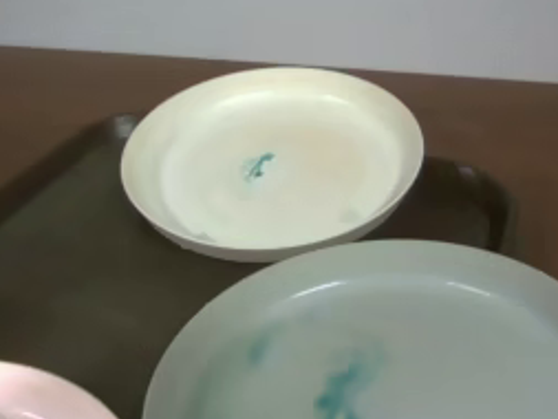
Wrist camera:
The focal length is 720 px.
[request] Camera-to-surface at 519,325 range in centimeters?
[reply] around 34.8 cm
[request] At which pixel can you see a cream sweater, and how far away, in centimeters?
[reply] not in view
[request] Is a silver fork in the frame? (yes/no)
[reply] no
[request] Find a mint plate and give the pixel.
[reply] 393,387
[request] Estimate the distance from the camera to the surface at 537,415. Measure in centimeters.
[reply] around 31.2 cm
